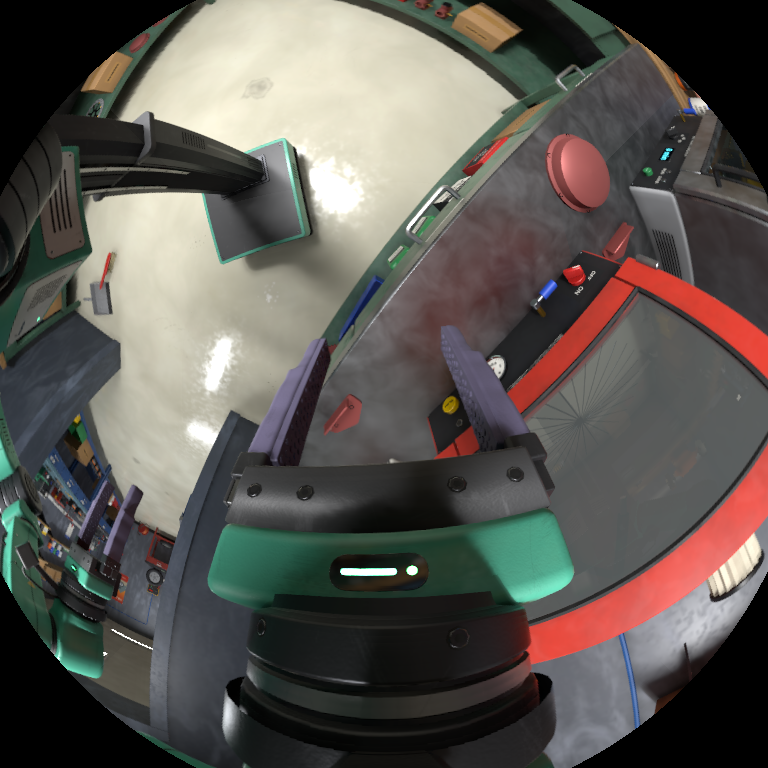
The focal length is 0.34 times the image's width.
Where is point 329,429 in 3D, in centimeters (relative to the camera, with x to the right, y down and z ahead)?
(-10.7, 8.9, 49.1)

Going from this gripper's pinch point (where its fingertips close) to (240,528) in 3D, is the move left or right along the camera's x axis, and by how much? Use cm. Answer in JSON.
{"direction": "left", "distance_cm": 3.5}

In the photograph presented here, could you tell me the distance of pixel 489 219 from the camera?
31.1cm

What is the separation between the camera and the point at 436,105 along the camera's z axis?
662mm

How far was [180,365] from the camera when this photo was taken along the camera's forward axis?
135.3 centimetres

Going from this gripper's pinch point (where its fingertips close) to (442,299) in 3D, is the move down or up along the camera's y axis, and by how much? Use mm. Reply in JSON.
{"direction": "up", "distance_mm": 107}

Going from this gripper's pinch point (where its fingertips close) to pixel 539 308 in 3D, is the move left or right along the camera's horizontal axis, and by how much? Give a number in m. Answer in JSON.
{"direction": "right", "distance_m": 0.245}

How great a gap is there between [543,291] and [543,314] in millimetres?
39

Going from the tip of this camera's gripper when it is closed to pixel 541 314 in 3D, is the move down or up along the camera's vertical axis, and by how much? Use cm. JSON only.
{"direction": "up", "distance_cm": 8.5}

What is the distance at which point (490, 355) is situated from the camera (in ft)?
1.42

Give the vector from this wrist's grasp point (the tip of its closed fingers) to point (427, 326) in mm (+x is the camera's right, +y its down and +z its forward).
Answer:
(72, -68, 248)

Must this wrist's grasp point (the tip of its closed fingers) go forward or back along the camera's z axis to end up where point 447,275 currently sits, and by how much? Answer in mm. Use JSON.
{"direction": "forward", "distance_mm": 198}

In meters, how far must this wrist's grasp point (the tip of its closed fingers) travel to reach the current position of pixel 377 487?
0.12

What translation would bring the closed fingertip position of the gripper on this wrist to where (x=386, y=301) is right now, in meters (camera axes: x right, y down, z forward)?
(0.004, -0.101, 0.220)

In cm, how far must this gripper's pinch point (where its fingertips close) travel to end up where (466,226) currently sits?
28.4

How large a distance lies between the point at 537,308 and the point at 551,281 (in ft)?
0.17

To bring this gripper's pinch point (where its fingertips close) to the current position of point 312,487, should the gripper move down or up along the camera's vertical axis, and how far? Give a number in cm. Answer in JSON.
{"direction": "down", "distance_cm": 5.3}

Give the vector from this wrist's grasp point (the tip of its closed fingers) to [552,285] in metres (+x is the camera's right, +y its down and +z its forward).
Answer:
(0.260, -0.125, 0.153)

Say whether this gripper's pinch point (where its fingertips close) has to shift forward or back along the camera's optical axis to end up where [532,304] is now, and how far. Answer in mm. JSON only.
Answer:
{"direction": "forward", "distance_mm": 177}
